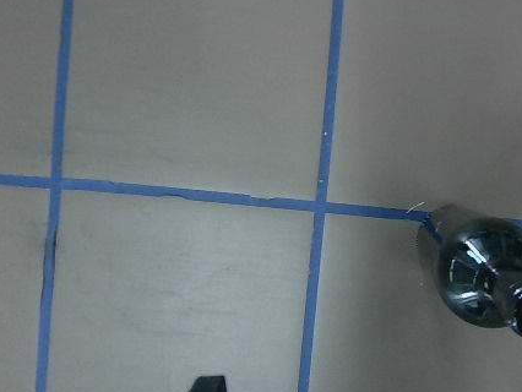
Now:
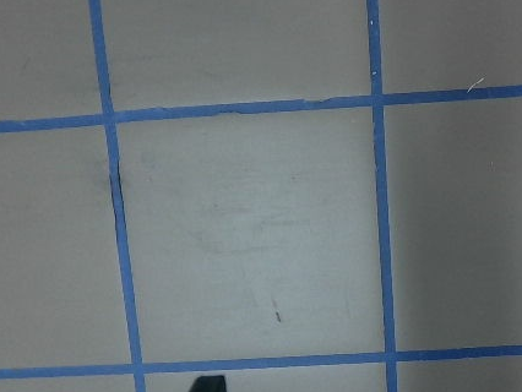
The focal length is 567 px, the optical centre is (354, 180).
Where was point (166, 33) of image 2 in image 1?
[127, 112]
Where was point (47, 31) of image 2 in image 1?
[11, 91]
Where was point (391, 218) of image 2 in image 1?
[317, 323]
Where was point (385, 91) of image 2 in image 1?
[329, 199]
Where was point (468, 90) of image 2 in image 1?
[408, 210]
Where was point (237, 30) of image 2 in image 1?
[196, 119]
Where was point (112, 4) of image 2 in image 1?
[79, 76]
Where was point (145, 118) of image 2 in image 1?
[91, 188]
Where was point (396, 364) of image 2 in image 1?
out of view
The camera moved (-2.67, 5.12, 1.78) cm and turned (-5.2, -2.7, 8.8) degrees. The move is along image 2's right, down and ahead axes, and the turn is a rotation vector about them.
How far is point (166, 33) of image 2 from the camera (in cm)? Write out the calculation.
In image 1: (127, 112)
Lens distortion: small
With the camera's turn undone = (127, 112) rotated by (5.2, 2.7, -8.8) degrees = (143, 95)
Parallax in y = 95 - 33 = 62 px
Pixels from centre = 95 - 180 = -85 px
Depth = (focal length * move down - pixels from centre * move ahead) / parallax = (567 * 5.12 - (-85) * 1.78) / 62 = (2903.04 - (-151.3)) / 62 = 3054.34 / 62 = 49.3 cm
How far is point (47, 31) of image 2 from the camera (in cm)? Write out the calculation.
In image 1: (11, 91)
Lens distortion: small
With the camera's turn undone = (11, 91) rotated by (5.2, 2.7, -8.8) degrees = (29, 92)
Parallax in y = 92 - 31 = 61 px
Pixels from centre = 92 - 180 = -88 px
Depth = (focal length * move down - pixels from centre * move ahead) / parallax = (567 * 5.12 - (-88) * 1.78) / 61 = (2903.04 - (-156.64)) / 61 = 3059.68 / 61 = 50.2 cm
